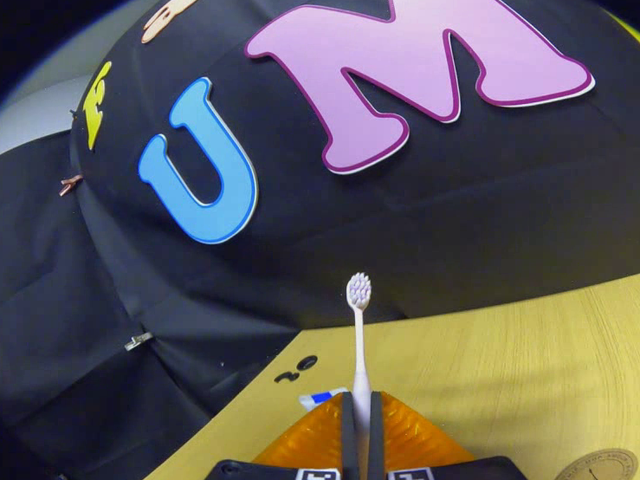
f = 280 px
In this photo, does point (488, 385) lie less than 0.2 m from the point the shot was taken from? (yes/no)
No.
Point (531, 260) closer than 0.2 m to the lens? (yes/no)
No.
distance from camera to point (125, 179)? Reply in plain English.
About 0.513 m from the camera.
